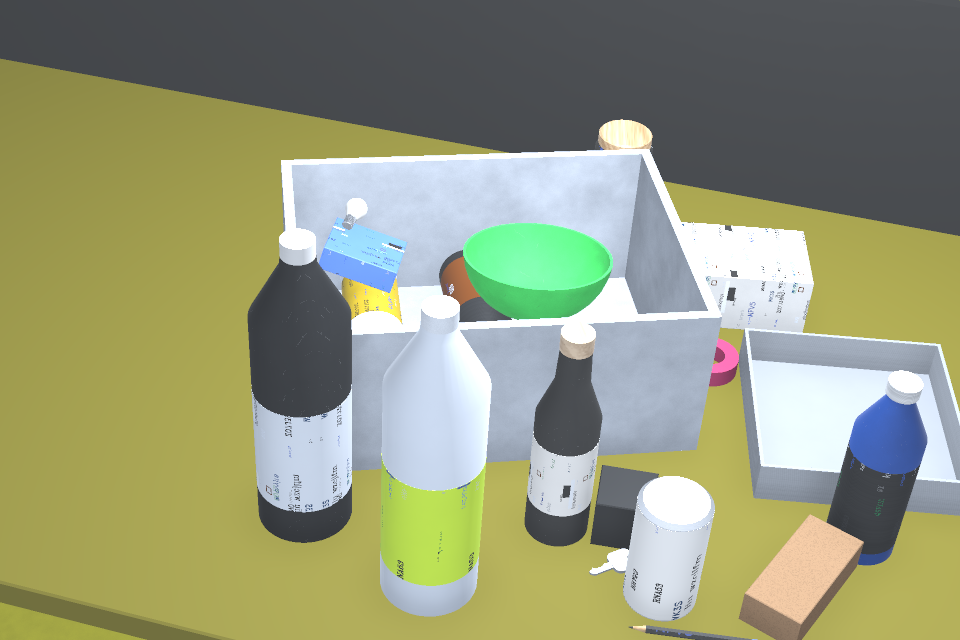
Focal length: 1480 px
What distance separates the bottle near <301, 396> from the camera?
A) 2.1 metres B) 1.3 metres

B)

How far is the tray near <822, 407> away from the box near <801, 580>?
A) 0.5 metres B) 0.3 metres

B)

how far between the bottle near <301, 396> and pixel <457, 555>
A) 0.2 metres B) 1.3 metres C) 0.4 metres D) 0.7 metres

A)

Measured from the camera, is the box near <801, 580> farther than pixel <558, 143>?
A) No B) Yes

A)

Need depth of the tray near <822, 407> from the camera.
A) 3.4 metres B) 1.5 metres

B)

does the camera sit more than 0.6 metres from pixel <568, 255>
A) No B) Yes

B)

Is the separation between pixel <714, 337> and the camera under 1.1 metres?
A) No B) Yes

A)

